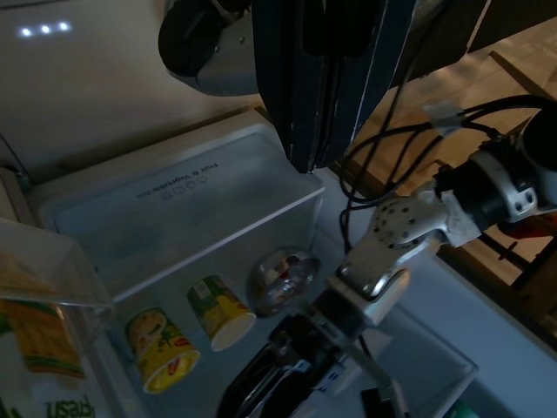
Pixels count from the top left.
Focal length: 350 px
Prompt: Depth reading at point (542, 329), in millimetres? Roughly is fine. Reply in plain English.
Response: From the viewpoint of this photo, point (542, 329) is 475 millimetres away.

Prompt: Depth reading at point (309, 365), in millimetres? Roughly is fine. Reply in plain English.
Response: From the viewpoint of this photo, point (309, 365) is 297 millimetres away.

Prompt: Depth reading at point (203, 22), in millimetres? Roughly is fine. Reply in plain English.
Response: From the viewpoint of this photo, point (203, 22) is 377 millimetres away.

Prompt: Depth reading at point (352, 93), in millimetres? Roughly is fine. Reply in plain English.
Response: From the viewpoint of this photo, point (352, 93) is 75 millimetres away.

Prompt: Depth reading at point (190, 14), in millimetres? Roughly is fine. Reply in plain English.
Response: From the viewpoint of this photo, point (190, 14) is 381 millimetres away.

